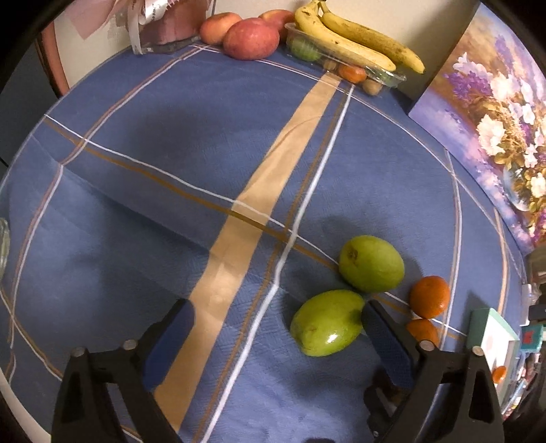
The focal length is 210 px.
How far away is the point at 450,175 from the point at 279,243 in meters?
0.288

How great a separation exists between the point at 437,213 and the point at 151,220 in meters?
0.281

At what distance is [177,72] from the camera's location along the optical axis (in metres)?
0.177

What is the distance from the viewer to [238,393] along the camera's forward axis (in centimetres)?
10.8

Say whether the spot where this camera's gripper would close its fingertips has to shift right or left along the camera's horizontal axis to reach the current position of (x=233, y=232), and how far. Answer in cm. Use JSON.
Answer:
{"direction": "left", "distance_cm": 2.8}

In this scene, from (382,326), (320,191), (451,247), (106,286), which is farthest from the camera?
(451,247)

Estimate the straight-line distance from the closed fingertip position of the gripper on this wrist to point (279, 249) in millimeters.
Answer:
29

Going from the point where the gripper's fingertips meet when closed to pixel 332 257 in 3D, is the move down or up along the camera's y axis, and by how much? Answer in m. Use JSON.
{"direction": "up", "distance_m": 0.022}

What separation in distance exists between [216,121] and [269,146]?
0.056 meters

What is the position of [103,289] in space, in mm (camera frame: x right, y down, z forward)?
(-120, 35, 106)

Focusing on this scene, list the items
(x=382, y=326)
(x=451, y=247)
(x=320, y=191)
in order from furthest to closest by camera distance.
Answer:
(x=451, y=247), (x=320, y=191), (x=382, y=326)

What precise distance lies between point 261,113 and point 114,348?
23.1 centimetres

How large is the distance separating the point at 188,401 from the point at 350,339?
11.3cm

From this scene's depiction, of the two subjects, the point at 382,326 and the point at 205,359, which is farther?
the point at 205,359

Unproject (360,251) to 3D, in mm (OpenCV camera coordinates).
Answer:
(52, 7, 122)

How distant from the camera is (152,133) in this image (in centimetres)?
14.6

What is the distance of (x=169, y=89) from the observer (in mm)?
165

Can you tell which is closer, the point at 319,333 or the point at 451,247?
the point at 319,333

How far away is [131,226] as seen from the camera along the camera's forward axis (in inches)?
4.82

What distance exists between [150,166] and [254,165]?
0.085 m

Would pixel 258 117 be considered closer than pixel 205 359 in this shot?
No

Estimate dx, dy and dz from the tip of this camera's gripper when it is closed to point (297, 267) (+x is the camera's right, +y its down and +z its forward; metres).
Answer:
(0.015, -0.016, 0.008)

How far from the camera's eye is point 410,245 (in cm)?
16.5

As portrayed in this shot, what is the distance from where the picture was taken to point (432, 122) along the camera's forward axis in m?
0.229

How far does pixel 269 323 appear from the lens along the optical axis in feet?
0.411

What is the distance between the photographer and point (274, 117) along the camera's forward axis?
0.568 feet

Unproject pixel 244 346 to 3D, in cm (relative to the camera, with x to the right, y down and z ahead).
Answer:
(-2.0, 6.7, 11.8)
